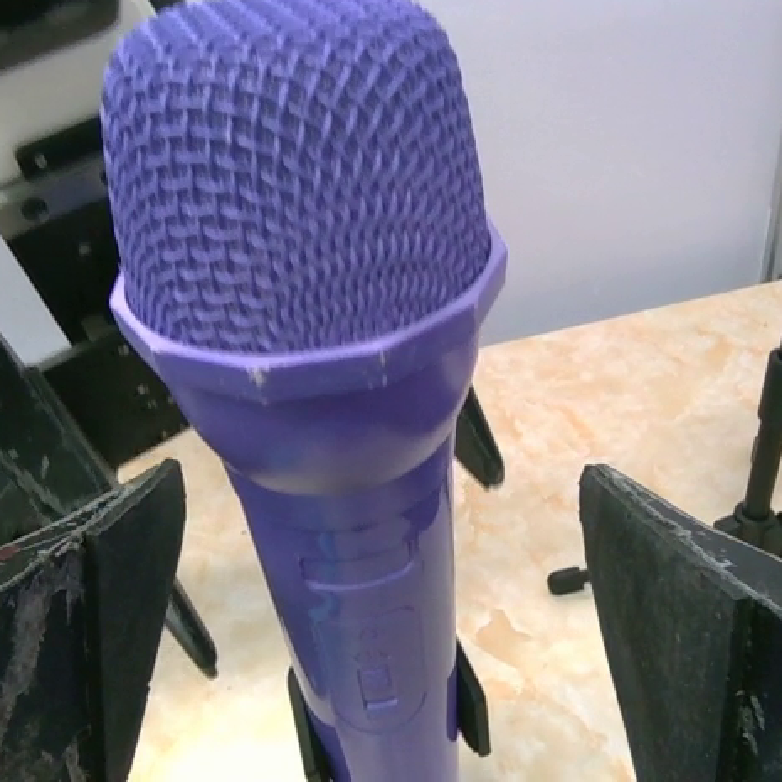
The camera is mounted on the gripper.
How big is the sideways gap from the hand to the purple microphone at (315, 251), and which way? Give it in mm.
=> 5 left
